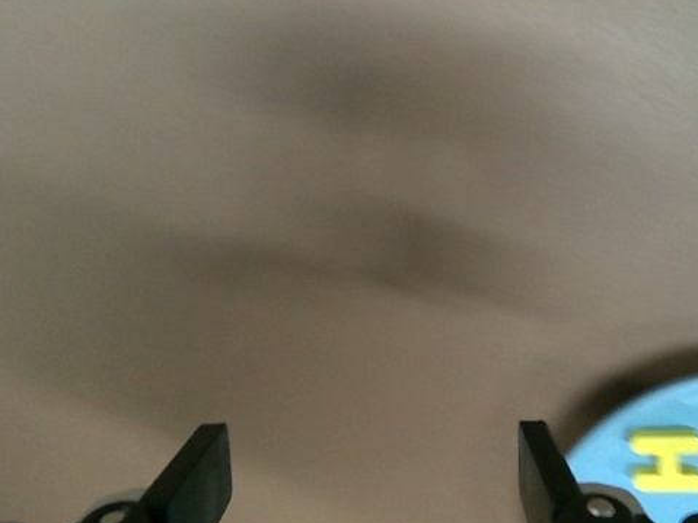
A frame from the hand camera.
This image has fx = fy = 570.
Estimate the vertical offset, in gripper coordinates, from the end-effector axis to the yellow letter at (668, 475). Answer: down 6.6 cm
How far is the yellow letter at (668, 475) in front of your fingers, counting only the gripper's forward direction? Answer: ~8.9 cm
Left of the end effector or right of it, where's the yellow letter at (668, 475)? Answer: right
